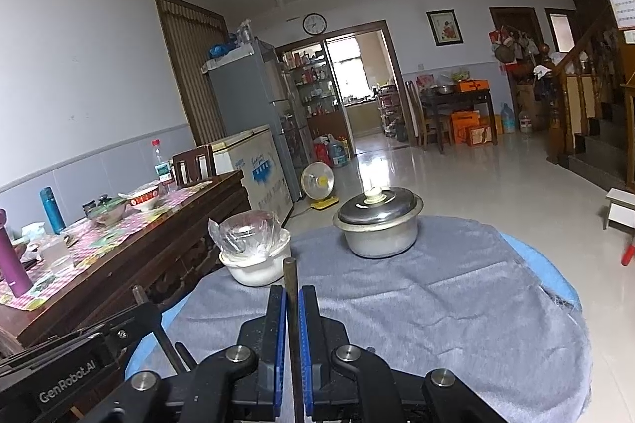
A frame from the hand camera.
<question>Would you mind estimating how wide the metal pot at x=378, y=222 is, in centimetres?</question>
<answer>Around 19.4 cm.</answer>
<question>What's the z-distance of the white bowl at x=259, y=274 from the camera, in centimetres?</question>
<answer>Around 69.2 cm.</answer>
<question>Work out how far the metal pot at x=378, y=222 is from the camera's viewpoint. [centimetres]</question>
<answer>Around 63.8 cm.</answer>
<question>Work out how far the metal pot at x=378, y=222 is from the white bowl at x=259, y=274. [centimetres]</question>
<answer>Around 29.1 cm.</answer>
